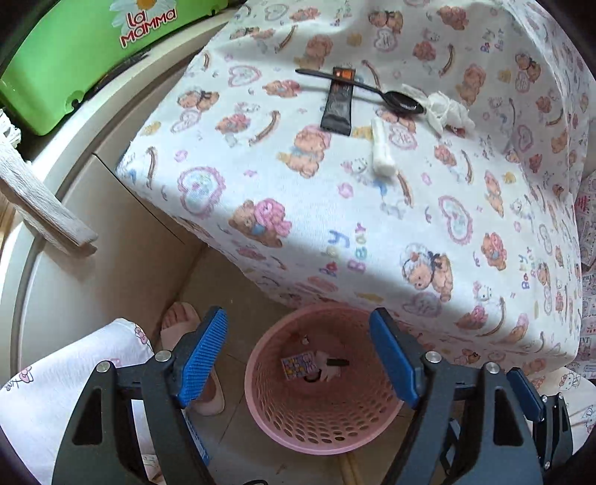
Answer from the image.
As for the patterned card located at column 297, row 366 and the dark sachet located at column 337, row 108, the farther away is the patterned card.
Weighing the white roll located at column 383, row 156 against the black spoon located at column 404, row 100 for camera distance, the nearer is the white roll.
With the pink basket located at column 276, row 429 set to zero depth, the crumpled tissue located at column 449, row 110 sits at -0.11 m.
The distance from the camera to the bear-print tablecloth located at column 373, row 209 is 0.13 m.
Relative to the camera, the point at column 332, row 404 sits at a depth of 0.40 m.
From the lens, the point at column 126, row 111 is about 0.18 m away.
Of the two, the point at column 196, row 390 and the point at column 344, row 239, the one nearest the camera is the point at column 196, row 390.
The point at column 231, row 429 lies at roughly 0.41 m from the camera.
